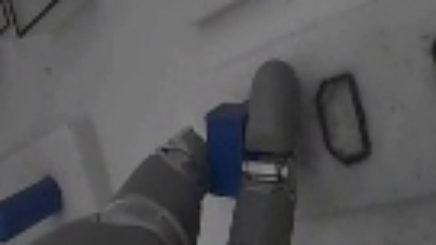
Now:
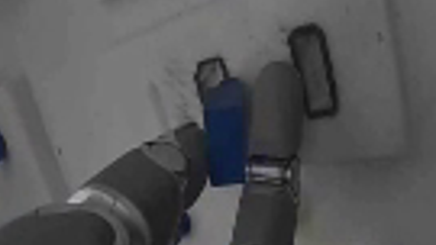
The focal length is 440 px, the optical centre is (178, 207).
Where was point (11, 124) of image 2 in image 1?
[69, 168]
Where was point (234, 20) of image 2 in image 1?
[363, 34]
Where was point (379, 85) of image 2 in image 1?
out of view
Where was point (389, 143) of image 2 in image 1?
out of view
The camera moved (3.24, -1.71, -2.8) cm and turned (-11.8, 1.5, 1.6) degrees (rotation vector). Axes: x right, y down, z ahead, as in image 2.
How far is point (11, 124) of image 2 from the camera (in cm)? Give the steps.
Match in image 1: (69, 168)
Lens distortion: too large to triangulate
Depth ≈ 22.2 cm
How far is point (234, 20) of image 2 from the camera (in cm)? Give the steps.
Match in image 1: (363, 34)
Lens distortion: too large to triangulate
Depth ≈ 13.4 cm
